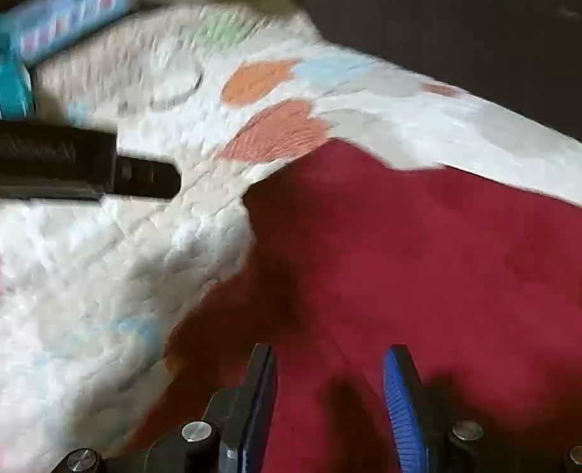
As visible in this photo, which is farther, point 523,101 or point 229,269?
point 523,101

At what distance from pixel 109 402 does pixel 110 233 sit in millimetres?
133

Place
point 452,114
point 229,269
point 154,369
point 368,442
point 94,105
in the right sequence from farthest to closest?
1. point 94,105
2. point 452,114
3. point 229,269
4. point 154,369
5. point 368,442

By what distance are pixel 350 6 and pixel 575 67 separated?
302 mm

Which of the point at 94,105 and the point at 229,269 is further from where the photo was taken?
the point at 94,105

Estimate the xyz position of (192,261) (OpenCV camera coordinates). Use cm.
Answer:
(-6.1, 1.5, 23.6)

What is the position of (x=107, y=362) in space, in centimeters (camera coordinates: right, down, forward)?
(-10.3, 6.8, 19.2)

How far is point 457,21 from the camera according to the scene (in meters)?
0.330

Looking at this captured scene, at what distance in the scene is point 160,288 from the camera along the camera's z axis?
22.7 cm

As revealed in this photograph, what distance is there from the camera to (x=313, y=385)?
0.155 metres

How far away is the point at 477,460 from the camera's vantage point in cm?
6.1

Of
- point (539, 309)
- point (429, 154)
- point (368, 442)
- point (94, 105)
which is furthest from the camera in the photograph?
point (94, 105)

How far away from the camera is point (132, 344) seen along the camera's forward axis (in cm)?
20.0

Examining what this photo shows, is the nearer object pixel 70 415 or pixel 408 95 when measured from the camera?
pixel 70 415

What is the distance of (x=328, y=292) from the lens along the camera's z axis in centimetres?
18.1

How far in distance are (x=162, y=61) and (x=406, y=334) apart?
51.0cm

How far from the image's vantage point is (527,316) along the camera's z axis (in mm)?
151

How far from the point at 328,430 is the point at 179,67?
47.2 cm

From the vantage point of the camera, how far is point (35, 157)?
0.107m

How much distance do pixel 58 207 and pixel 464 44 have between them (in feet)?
1.353

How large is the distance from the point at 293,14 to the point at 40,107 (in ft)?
1.318

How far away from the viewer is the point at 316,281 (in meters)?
0.185

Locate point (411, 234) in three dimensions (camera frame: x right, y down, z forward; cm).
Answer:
(6.2, -0.1, 19.4)
